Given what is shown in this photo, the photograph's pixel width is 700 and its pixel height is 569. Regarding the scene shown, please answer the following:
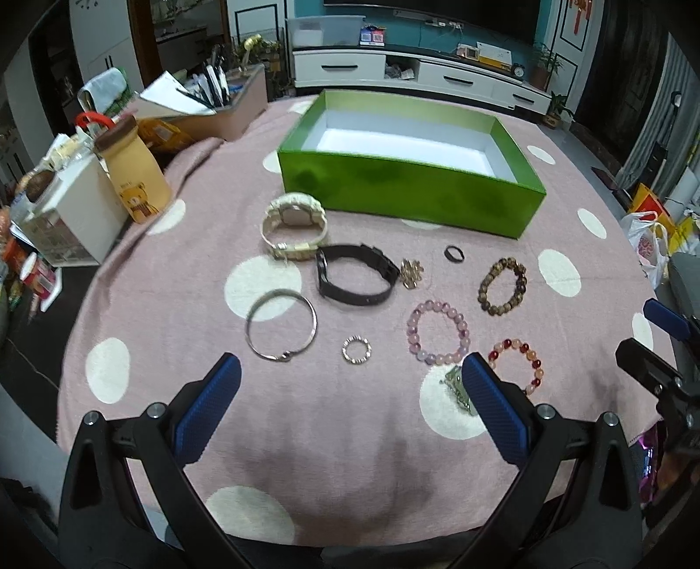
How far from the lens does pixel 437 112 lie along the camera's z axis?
0.34 m

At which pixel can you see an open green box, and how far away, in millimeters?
(407,188), 248 millimeters

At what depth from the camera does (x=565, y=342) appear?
0.662ft

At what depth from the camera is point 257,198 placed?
0.988ft

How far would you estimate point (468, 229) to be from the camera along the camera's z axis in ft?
0.92

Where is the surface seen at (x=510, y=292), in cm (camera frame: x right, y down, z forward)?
(16.1, 1.5, 23.5)

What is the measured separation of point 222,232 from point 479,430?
31.2cm

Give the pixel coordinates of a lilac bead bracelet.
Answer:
(438, 331)

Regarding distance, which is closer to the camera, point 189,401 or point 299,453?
point 189,401

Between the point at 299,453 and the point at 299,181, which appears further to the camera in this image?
the point at 299,181

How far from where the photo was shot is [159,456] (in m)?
0.04

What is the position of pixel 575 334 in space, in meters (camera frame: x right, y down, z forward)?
(0.240, 0.061, 0.206)

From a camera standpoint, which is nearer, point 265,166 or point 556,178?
point 265,166

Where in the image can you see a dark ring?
(454, 253)

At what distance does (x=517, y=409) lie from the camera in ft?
0.22

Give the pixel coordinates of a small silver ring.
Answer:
[357, 348]

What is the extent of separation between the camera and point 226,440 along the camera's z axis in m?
0.16

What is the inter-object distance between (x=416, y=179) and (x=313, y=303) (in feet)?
0.49

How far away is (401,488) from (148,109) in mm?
518

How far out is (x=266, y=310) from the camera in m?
0.22

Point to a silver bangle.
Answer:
[281, 324]

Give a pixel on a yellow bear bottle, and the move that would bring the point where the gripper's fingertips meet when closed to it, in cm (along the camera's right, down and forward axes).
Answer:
[134, 173], offset (-26.3, -16.1, 10.0)

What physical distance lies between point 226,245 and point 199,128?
267mm
